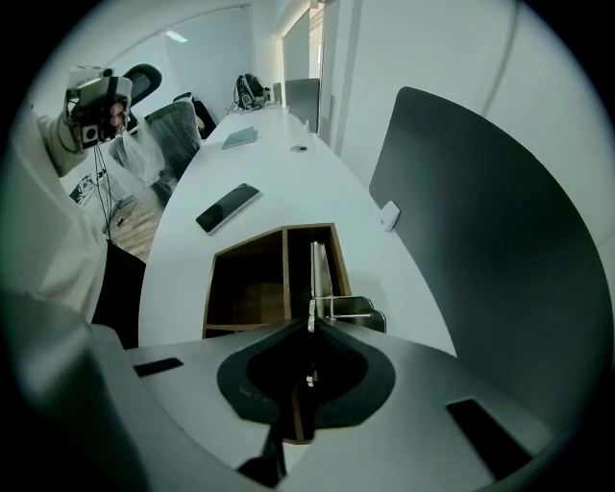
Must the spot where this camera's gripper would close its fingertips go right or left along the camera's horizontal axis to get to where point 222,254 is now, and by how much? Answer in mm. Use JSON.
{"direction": "left", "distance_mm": 111}

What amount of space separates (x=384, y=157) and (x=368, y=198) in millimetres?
118

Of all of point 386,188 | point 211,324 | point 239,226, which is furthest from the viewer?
point 239,226

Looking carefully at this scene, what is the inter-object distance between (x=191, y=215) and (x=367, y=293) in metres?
0.453

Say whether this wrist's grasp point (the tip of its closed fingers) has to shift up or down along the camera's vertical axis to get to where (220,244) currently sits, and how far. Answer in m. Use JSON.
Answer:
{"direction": "up", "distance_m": 0.055}

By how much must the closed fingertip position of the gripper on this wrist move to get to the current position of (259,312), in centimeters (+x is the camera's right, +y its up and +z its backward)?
(-6.7, -5.1, -9.9)

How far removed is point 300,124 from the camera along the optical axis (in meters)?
0.699

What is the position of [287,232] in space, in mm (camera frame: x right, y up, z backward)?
(-22, 14, -153)

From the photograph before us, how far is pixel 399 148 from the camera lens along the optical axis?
0.670 ft

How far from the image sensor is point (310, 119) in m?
0.555

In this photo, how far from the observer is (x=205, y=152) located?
550 millimetres

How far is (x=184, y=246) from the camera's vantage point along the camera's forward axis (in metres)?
0.275

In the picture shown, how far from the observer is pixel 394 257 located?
26.3 centimetres

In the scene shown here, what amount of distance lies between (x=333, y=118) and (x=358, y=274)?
654 millimetres

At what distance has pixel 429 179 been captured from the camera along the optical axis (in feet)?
0.565

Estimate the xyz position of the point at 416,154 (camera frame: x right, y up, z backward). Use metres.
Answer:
(0.173, 0.145, -0.176)

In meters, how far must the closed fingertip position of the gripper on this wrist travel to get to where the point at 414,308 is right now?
0.228

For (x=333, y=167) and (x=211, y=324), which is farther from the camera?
(x=333, y=167)

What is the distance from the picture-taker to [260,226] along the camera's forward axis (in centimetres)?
30.2

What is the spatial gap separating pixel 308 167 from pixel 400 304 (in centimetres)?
43.4

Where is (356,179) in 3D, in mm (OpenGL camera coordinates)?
(141, 196, -396)

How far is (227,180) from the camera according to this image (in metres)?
0.399

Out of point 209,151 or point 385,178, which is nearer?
point 385,178

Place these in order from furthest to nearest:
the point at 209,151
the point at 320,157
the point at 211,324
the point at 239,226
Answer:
the point at 209,151
the point at 320,157
the point at 239,226
the point at 211,324

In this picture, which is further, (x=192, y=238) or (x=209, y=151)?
(x=209, y=151)

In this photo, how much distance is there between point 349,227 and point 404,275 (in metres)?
0.146

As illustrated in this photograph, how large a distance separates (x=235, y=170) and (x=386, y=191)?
0.459 m
